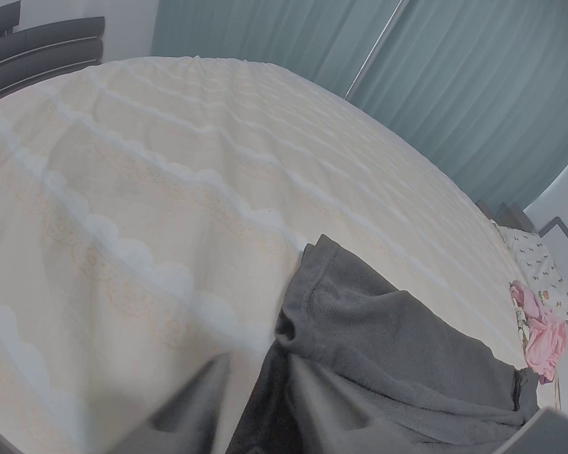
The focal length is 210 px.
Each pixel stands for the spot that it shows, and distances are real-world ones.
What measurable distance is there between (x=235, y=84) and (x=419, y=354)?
1.743 feet

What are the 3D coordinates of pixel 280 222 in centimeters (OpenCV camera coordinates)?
(-0.3, -0.3, 15.6)

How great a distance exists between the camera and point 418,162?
2.379 ft

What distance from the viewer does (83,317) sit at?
60mm

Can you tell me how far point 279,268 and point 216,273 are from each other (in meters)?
0.040

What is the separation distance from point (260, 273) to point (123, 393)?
3.64 inches

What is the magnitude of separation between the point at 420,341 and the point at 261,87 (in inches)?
22.04

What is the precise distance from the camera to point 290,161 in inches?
9.18

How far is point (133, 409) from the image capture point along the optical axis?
4.8 centimetres

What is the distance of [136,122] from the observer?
180 millimetres

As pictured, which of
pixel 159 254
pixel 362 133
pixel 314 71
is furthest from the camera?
pixel 314 71

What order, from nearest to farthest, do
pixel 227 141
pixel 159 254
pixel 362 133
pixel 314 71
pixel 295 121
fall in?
pixel 159 254 → pixel 227 141 → pixel 295 121 → pixel 362 133 → pixel 314 71

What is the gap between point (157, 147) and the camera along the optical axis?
0.536ft

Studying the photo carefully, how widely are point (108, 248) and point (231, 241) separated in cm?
7.2

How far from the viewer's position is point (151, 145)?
163mm

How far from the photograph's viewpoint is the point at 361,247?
0.185 metres

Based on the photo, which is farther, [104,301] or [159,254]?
[159,254]

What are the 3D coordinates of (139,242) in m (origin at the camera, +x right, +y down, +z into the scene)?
(-0.080, 0.007, 0.099)

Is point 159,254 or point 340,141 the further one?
point 340,141

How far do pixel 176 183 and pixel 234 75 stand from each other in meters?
0.476

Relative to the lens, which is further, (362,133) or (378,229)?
(362,133)

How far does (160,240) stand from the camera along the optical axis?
106mm

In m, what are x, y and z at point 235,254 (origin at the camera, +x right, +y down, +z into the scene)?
(-0.029, 0.016, 0.122)
